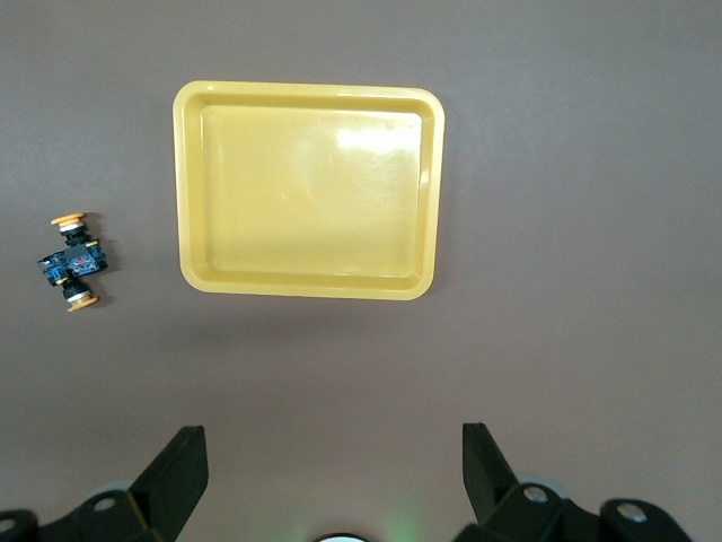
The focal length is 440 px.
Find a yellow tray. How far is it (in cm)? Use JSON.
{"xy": [306, 89], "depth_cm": 52.4}
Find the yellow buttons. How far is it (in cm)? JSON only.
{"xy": [75, 261], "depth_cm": 57.3}
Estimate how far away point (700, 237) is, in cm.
57.3
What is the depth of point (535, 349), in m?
0.613
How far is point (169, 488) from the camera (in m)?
0.121
